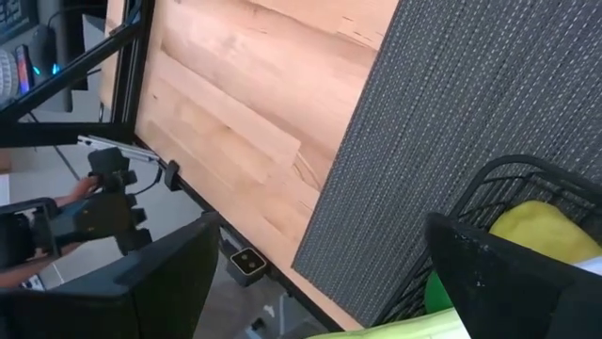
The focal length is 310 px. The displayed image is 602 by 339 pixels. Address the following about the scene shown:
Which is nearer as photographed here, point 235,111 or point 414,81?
point 414,81

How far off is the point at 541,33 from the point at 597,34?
35mm

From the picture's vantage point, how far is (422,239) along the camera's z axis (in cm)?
33.4

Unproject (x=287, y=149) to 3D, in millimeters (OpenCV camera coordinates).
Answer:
(-16, -31, 429)

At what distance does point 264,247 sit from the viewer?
1.568 ft

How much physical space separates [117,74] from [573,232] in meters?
0.765

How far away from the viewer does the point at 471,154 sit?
298 millimetres

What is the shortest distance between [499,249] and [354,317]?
0.366 m

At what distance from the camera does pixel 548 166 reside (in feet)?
0.561

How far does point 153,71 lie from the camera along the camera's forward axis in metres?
0.601

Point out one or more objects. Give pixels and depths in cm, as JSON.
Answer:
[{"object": "dark grey ribbed mat", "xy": [451, 104], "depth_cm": 30.2}, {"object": "yellow fruit", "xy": [545, 226], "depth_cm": 22.4}, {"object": "pale wooden table", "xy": [235, 122], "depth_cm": 48.2}, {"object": "basket", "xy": [514, 174], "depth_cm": 27.9}]

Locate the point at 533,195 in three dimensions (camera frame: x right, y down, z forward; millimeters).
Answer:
(212, 22, 272)

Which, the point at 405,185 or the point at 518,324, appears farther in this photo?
the point at 405,185

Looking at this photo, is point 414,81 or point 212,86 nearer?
point 414,81

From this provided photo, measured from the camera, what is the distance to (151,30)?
1.931 ft

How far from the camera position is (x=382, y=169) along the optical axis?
0.352 m

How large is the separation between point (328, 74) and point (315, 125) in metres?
0.065

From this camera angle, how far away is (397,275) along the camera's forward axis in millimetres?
356
